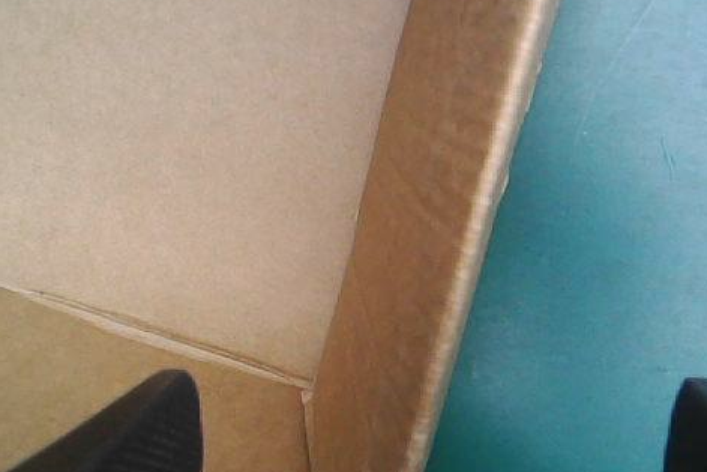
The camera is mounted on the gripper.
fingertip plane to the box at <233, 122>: 12.5 cm
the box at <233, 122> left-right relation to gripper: left
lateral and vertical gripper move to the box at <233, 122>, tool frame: left: 6.2 cm / up: 2.3 cm
